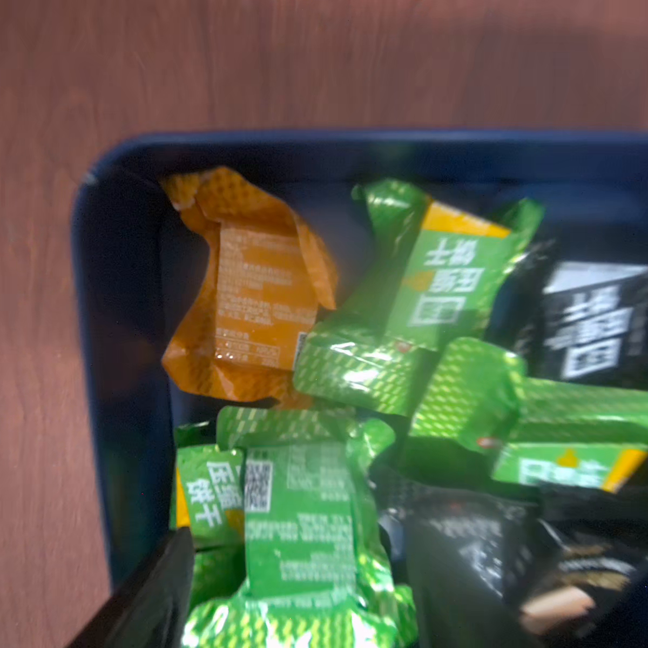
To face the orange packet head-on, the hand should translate 1 cm left and 5 cm up.
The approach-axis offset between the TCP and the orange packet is 5 cm.
